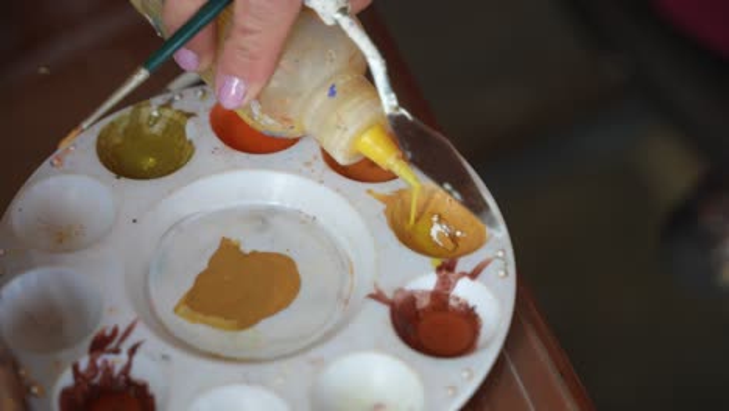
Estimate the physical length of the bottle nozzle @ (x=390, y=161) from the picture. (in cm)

It comes to about 3.0 centimetres.

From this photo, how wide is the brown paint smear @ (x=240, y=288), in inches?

1.6 inches, roughly.

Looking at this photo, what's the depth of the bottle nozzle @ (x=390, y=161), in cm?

I'd estimate 46.3 centimetres.

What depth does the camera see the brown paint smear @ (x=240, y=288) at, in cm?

About 47.1 centimetres from the camera.

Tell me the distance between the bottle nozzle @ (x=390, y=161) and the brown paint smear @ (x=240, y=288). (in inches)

I'd say 2.5 inches.

